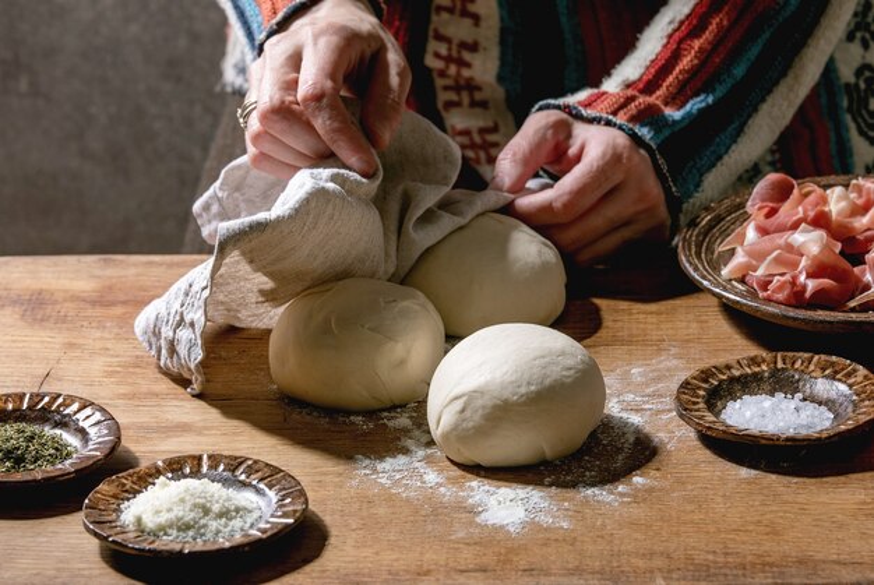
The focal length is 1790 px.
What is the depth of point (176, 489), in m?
0.973
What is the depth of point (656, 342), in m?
1.223
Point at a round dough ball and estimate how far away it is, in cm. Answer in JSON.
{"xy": [356, 345], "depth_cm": 113.0}
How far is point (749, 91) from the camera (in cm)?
140.1
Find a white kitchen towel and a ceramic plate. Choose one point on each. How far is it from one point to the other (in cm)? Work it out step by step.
White kitchen towel: at (307, 238), depth: about 114.5 cm
Ceramic plate: at (197, 465), depth: about 102.4 cm
Offset in the image plane: about 14.4 cm
Depth offset = 114.5 - 102.4 = 12.1 cm
Total distance = sqrt(offset in the image plane^2 + depth offset^2) = sqrt(14.4^2 + 12.1^2) = 18.8 cm
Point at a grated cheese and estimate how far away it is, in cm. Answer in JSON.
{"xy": [191, 510], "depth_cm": 96.2}
